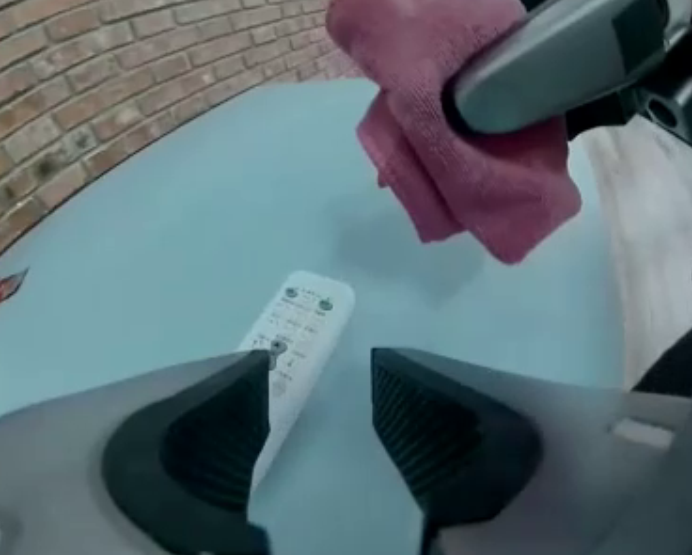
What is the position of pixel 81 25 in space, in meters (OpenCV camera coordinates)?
(-0.525, -0.472, 0.274)

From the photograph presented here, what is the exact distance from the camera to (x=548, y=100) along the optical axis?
3.31 inches

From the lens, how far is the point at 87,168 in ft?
1.387

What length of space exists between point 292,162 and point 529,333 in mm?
311

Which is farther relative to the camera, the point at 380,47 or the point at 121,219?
the point at 121,219

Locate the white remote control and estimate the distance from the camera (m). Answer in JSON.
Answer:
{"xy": [296, 337], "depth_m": 0.161}

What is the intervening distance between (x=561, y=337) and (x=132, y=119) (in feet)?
2.551

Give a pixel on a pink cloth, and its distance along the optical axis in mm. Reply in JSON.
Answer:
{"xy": [420, 89], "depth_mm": 92}

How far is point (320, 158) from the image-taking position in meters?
0.332

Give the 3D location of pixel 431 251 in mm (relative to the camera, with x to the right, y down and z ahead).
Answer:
(65, -19, 213)

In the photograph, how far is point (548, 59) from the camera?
72mm

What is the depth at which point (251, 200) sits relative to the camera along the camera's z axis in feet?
0.972

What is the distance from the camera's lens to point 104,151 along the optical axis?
44.0cm

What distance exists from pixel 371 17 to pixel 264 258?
0.193m

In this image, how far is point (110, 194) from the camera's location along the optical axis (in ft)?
1.267

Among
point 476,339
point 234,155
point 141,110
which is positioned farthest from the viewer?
point 141,110

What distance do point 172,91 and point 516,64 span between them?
745mm

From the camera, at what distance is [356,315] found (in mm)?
191

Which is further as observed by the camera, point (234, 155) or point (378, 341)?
point (234, 155)
